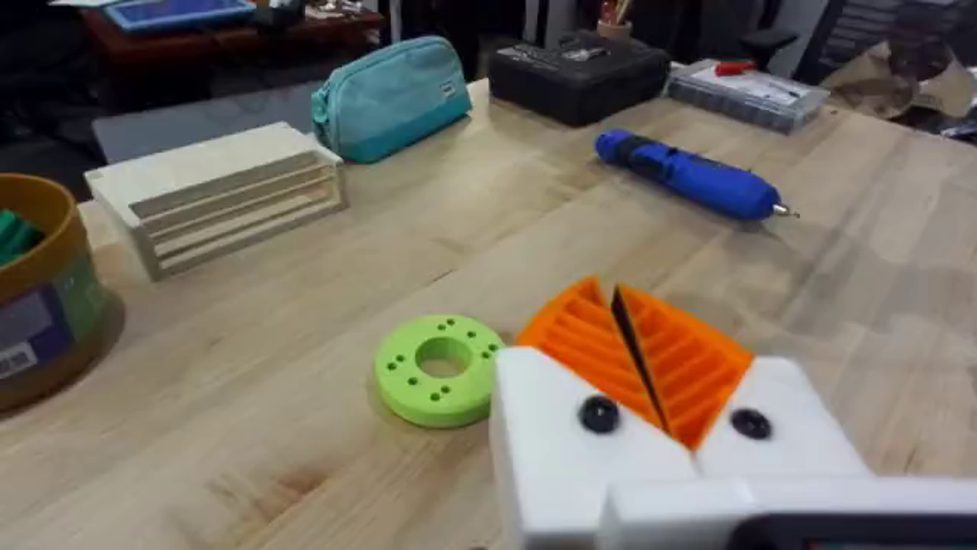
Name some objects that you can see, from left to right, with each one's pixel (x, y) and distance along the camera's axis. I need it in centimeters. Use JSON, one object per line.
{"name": "black office chair", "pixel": [46, 57], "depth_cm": 193.7}
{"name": "brown plastic jar", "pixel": [54, 312], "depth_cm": 32.6}
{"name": "wooden box", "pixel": [180, 210], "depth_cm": 45.7}
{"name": "teal pencil case", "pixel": [383, 101], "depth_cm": 61.9}
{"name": "green ring", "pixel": [417, 397], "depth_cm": 34.0}
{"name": "black plastic case", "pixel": [590, 77], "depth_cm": 71.0}
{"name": "pencil cup", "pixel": [617, 32], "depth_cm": 90.4}
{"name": "red tool", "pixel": [724, 67], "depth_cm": 83.2}
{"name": "blue electric screwdriver", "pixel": [736, 193], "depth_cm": 54.3}
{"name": "brown paper bag", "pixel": [867, 84], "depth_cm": 138.4}
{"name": "black office chair", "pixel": [916, 31], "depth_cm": 140.0}

